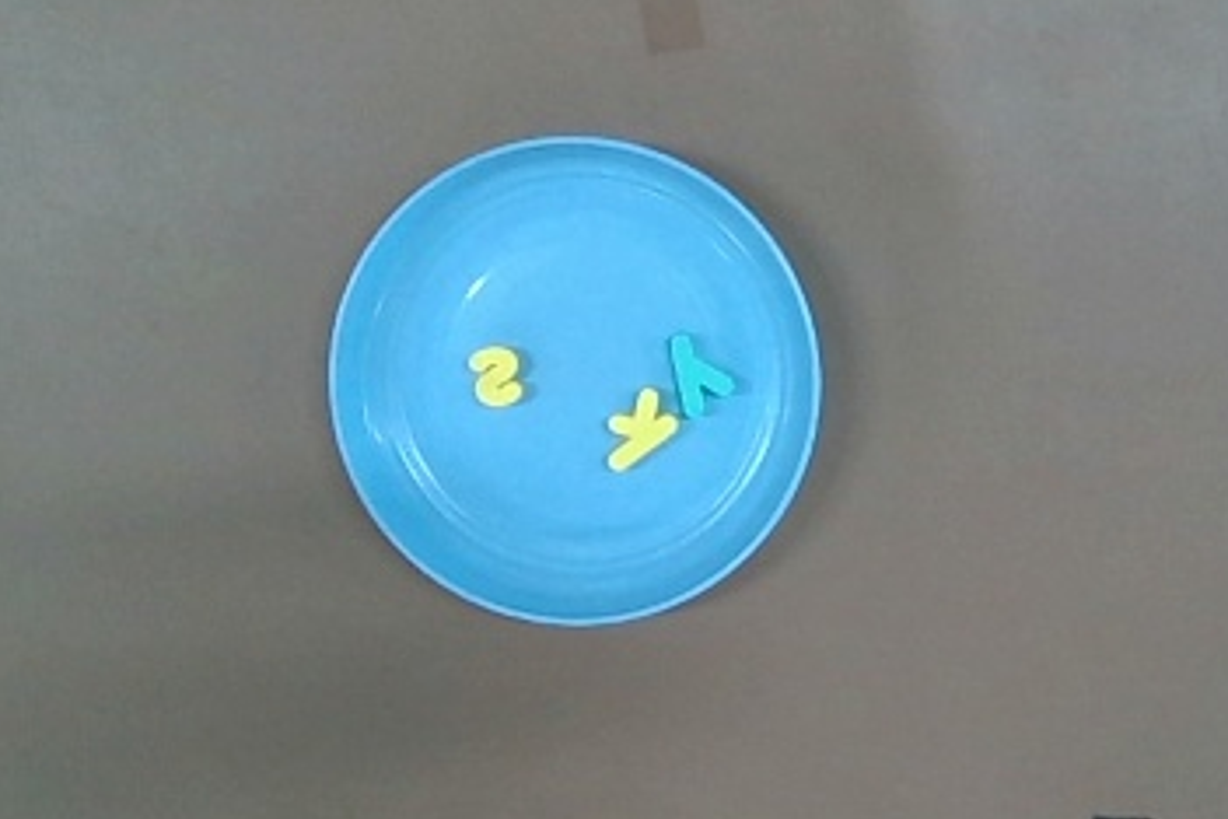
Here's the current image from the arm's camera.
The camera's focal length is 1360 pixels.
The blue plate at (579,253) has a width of 20 cm.
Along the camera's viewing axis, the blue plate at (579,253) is 56 cm out.
